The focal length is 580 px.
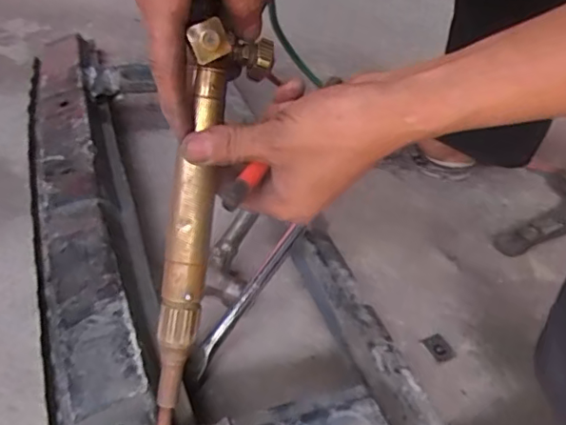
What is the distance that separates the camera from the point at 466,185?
3.263 ft

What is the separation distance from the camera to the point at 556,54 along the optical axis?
0.274m

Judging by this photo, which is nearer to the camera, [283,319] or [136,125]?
[283,319]

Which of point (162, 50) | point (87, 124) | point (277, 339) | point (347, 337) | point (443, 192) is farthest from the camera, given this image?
point (443, 192)

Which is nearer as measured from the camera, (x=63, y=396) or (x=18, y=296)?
(x=63, y=396)

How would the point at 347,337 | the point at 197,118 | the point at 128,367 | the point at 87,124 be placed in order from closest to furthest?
the point at 197,118
the point at 128,367
the point at 347,337
the point at 87,124

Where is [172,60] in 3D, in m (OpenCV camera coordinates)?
(-0.062, -0.085, 0.321)

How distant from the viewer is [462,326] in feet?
2.515

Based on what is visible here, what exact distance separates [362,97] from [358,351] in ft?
1.297

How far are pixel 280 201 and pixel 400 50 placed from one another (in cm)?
126.9

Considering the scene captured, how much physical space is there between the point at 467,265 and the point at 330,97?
62.1cm

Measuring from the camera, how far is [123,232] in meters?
0.699

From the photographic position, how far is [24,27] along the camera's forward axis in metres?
1.316

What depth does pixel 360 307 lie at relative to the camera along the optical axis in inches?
26.12

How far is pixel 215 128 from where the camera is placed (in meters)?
0.344

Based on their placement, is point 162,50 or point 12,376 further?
point 12,376

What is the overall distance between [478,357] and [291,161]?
50.8 centimetres

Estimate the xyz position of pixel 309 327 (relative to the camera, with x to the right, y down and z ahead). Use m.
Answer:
(0.035, 0.145, 0.752)

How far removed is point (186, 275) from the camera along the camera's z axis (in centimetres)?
36.4

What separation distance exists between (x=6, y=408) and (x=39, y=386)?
3.6 centimetres

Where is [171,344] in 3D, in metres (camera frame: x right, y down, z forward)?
(-0.069, 0.081, 0.370)

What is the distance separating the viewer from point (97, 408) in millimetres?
521

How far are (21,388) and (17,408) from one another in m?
0.023
